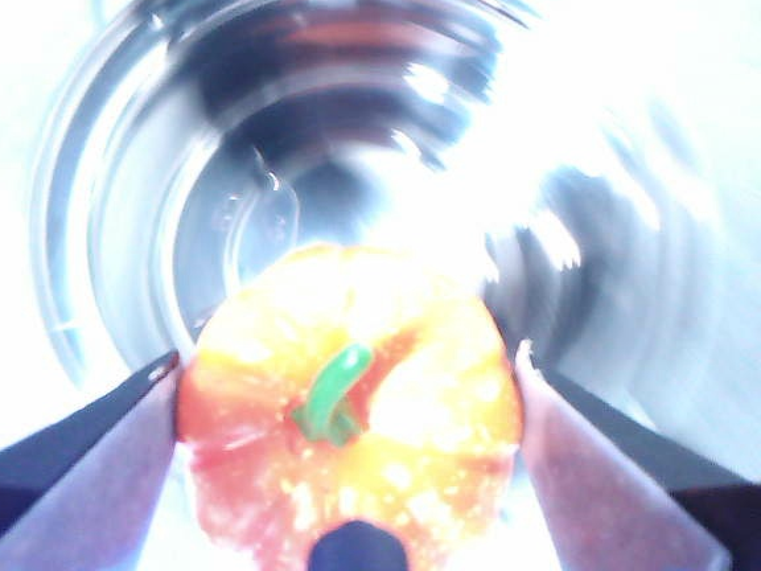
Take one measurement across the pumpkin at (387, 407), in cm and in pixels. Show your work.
Actual size ≈ 6.9 cm
Edge pixels: (177, 407), (521, 407)
Size in the image = 521 − 177 = 344 px
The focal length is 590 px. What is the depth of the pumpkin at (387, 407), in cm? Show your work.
Depth = focal length × actual size ÷ size in the image = 590 × 6.9 ÷ 344 = 11.8 cm
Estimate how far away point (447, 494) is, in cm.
11.1
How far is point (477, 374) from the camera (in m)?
0.119
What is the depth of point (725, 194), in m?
0.336
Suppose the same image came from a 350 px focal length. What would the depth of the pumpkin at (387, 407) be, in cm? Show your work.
Depth = focal length × actual size ÷ size in the image = 350 × 6.9 ÷ 344 = 7.0 cm
